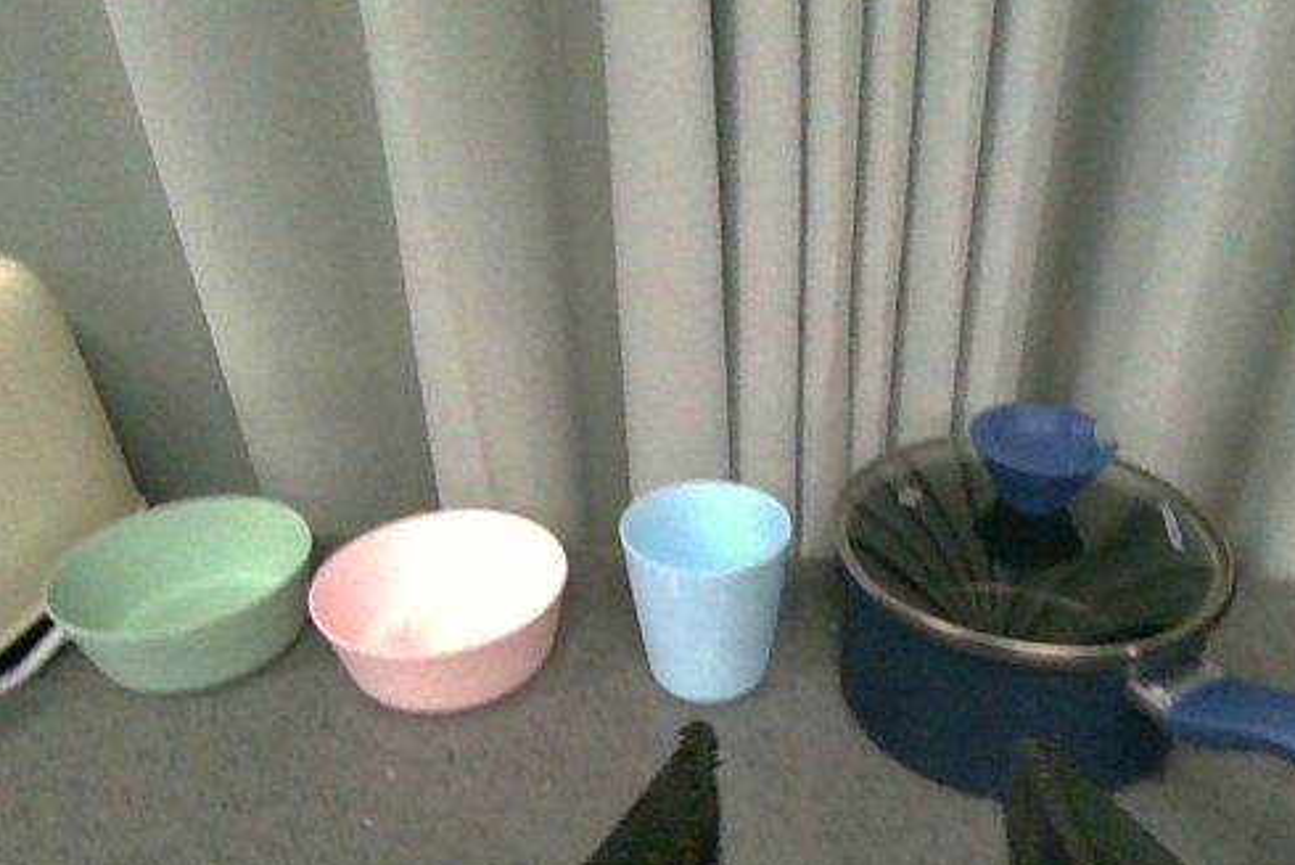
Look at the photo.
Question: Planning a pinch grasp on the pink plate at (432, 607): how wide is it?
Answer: About 4.4 inches.

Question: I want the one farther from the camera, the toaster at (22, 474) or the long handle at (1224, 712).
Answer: It's the toaster.

